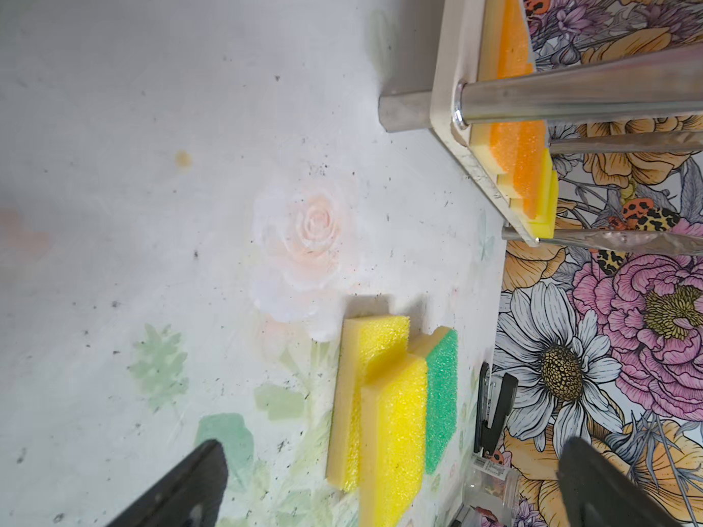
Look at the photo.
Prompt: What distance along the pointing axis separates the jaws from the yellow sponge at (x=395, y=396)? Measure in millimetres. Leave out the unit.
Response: 115

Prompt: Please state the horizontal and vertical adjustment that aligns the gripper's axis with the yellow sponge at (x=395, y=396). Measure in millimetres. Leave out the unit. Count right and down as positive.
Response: -1, 97

